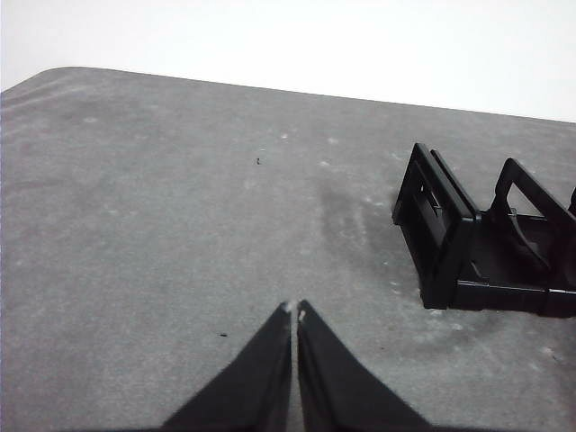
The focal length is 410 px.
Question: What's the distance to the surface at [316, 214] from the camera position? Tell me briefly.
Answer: The distance from the camera to the surface at [316, 214] is 38.6 centimeters.

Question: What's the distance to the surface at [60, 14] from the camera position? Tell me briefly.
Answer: The distance from the camera to the surface at [60, 14] is 63.0 centimeters.

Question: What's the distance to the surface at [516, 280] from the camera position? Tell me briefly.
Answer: The distance from the camera to the surface at [516, 280] is 33.3 centimeters.

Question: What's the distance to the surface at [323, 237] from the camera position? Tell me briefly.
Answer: The distance from the camera to the surface at [323, 237] is 35.8 centimeters.

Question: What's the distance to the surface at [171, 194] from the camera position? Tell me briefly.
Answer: The distance from the camera to the surface at [171, 194] is 38.5 centimeters.

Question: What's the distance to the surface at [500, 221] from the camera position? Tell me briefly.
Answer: The distance from the camera to the surface at [500, 221] is 37.7 centimeters.

